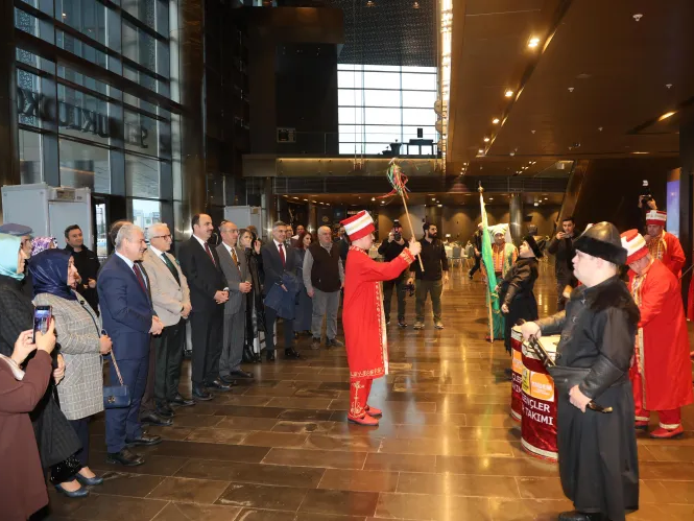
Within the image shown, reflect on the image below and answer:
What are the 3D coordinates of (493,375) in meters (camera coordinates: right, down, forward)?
(1.66, 1.31, 6.08)

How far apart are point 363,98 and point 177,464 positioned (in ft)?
80.8

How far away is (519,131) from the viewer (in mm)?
11188

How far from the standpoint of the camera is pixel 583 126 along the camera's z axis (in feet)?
35.5

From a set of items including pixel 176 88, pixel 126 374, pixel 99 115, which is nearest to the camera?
pixel 126 374

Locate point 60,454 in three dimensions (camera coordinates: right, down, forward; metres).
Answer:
(-1.61, 1.09, 3.02)

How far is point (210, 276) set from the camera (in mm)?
5445

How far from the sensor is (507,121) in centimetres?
1020

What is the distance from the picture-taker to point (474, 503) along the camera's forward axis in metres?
3.23

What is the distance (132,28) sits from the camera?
12869mm

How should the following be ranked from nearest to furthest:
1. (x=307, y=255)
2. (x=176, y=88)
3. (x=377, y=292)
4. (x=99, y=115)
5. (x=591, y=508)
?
(x=591, y=508) < (x=377, y=292) < (x=307, y=255) < (x=99, y=115) < (x=176, y=88)

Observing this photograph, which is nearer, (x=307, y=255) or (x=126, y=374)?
(x=126, y=374)

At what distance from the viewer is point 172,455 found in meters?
4.04

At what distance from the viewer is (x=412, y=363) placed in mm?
6753

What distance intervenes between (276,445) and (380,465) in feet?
2.93

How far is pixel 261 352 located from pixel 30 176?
17.6ft

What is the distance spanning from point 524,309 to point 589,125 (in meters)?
6.77

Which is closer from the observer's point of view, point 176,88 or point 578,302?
point 578,302

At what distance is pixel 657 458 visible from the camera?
12.6 feet

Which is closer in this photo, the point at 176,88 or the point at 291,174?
the point at 176,88

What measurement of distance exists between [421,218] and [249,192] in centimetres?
1348

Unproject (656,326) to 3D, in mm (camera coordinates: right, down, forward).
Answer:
(2388, 507, 4103)

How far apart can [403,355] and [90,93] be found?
28.2ft
